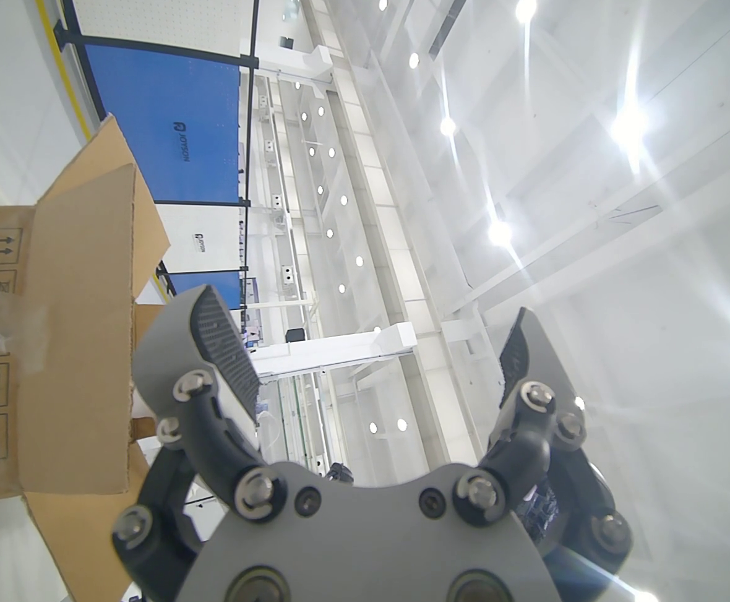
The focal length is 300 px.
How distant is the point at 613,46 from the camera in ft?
8.926

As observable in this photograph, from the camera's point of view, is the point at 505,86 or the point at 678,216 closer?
the point at 678,216

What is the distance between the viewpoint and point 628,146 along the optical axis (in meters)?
2.805

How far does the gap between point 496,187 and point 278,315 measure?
5189 millimetres

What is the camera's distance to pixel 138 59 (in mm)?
1748

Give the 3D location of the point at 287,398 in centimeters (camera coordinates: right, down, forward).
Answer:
(-184.1, 231.7, 707.5)

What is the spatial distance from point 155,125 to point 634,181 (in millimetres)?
4415

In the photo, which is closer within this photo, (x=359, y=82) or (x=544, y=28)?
(x=544, y=28)

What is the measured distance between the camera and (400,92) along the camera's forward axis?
18.235 feet

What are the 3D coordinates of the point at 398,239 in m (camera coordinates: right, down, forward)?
(0.644, -1.191, 5.652)

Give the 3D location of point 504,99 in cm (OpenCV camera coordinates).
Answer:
(194.8, -283.2, 392.6)

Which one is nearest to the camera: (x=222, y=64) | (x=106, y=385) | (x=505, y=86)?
(x=106, y=385)

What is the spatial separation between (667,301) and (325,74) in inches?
292.58

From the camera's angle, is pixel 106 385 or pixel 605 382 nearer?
pixel 106 385

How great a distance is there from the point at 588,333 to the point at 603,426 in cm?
111.5

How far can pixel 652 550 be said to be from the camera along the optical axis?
2854 millimetres

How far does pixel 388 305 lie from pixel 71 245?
5661 millimetres

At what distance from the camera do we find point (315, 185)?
7.911 meters

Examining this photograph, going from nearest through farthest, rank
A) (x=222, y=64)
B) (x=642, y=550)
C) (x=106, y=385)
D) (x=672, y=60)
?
(x=106, y=385) < (x=222, y=64) < (x=672, y=60) < (x=642, y=550)

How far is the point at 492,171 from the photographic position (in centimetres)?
424.1

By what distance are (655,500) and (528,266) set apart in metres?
3.020

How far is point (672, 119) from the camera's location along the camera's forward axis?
95.82 inches

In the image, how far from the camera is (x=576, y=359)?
3.549 meters
